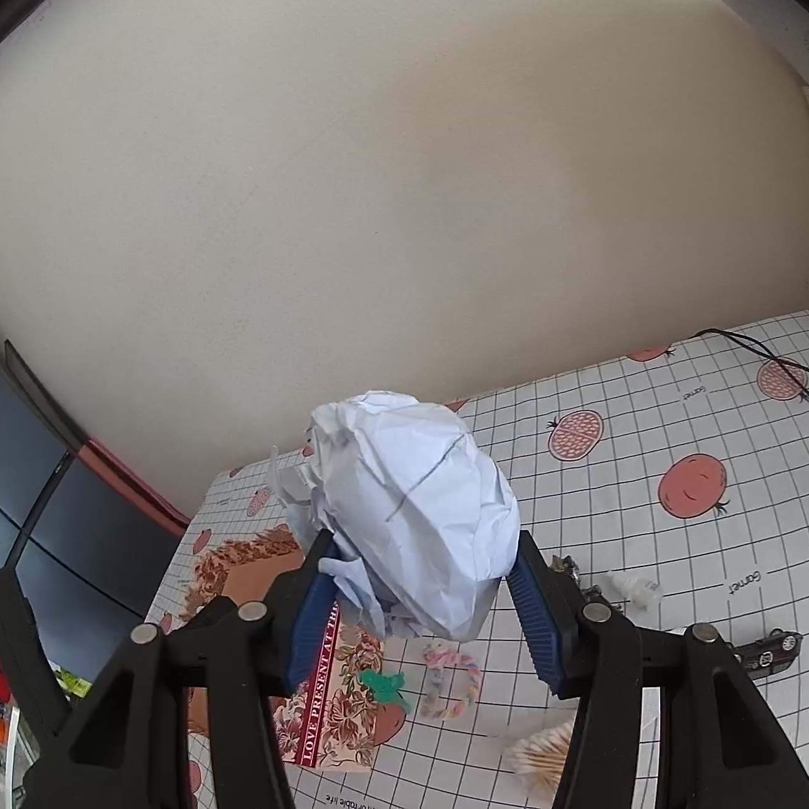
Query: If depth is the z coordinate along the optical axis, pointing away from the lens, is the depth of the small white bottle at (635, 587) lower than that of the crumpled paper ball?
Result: No.
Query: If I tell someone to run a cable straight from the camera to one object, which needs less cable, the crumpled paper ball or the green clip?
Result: The crumpled paper ball.
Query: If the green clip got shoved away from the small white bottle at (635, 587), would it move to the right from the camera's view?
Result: No.
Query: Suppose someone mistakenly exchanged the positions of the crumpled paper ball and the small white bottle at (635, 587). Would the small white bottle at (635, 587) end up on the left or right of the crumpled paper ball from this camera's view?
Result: Left.
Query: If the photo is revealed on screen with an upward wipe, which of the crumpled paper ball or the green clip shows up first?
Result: The green clip.
